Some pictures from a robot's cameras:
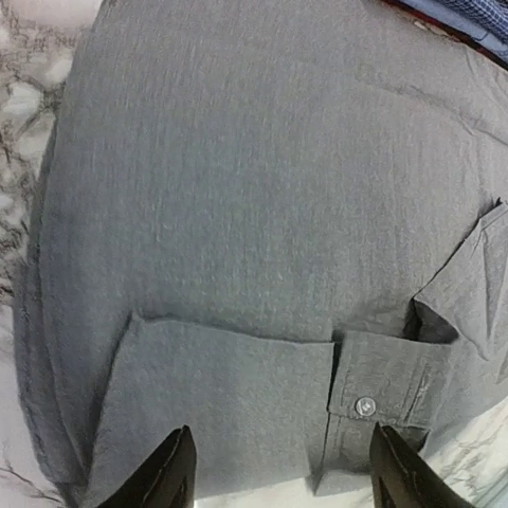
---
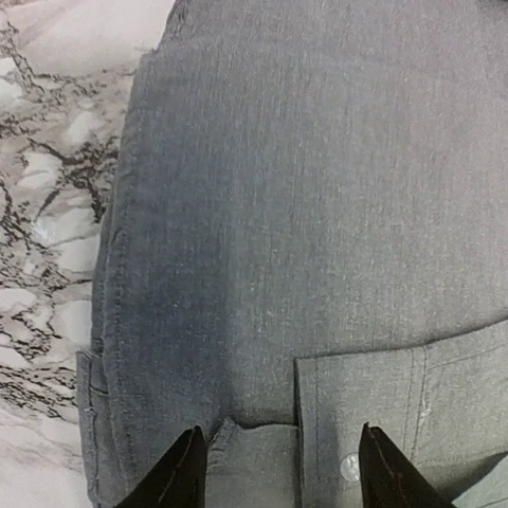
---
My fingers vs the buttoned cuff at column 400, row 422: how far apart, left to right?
For the buttoned cuff at column 400, row 422: 48 mm right.
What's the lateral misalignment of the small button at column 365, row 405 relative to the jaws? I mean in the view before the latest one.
51 mm right or so.
